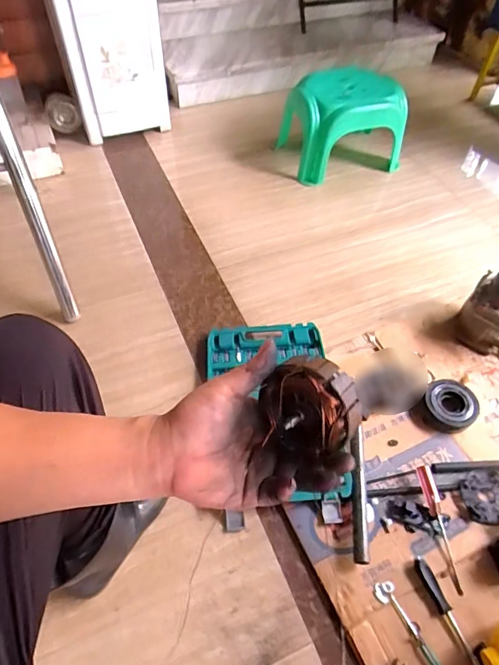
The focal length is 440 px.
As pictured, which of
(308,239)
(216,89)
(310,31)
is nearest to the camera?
(308,239)

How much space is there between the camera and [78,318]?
101.5cm

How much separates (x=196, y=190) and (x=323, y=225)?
0.424 metres

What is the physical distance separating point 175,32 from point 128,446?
204.1cm

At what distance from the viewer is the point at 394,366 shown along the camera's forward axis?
96.3 cm

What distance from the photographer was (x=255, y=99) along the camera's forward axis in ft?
5.787

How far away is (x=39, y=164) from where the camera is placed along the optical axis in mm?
1292

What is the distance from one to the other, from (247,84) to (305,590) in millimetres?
1805

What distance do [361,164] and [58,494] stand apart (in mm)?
1478

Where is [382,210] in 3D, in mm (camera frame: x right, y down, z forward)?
(413, -378, 1365)

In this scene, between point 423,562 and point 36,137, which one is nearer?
point 423,562

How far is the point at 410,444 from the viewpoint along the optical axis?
858 mm

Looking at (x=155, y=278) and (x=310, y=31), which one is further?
(x=310, y=31)

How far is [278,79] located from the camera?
184.6cm

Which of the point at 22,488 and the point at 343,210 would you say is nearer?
the point at 22,488

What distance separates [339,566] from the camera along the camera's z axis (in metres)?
0.712

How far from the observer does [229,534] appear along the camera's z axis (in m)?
0.762

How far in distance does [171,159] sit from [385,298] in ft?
2.790

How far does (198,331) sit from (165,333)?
0.075 meters

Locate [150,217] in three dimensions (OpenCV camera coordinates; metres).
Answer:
(-0.287, -0.334, 1.281)

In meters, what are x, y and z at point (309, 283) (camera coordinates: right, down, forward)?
(0.156, -0.127, 1.142)

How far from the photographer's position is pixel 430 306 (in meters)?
1.098

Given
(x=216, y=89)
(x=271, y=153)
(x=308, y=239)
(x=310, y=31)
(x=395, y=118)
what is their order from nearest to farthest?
(x=308, y=239) < (x=395, y=118) < (x=271, y=153) < (x=216, y=89) < (x=310, y=31)
